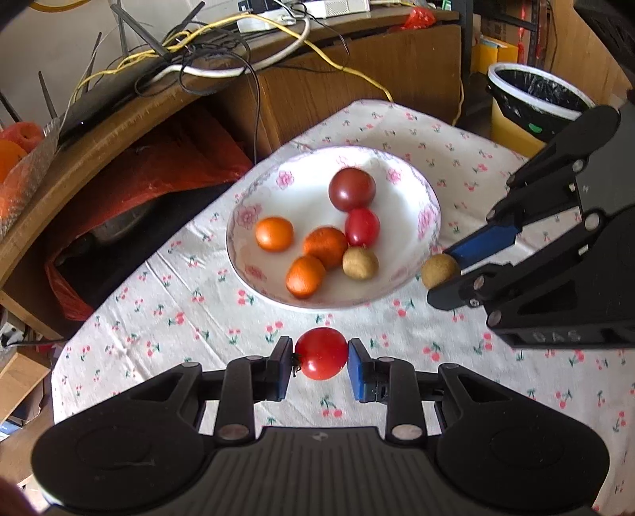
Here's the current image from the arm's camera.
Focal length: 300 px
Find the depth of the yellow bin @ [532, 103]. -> 34.0 centimeters.
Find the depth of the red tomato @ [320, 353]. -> 14.2 centimeters.
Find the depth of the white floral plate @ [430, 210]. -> 21.9 centimeters.
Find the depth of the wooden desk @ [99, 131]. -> 21.7 centimeters.
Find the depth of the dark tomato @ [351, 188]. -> 23.5 centimeters.
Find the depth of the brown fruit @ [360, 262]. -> 20.5 centimeters.
